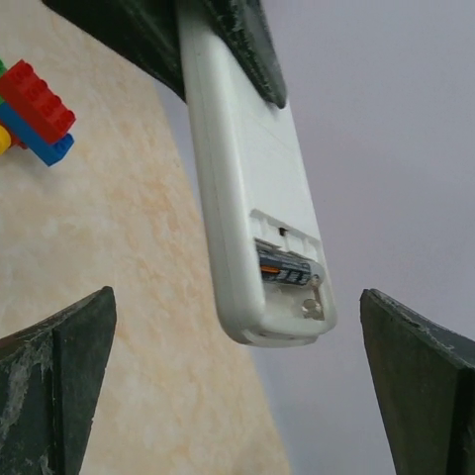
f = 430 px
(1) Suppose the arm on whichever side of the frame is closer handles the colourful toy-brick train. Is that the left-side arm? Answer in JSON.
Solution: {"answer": "yes"}
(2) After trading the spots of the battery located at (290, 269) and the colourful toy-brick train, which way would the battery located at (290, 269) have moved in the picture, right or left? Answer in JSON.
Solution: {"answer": "left"}
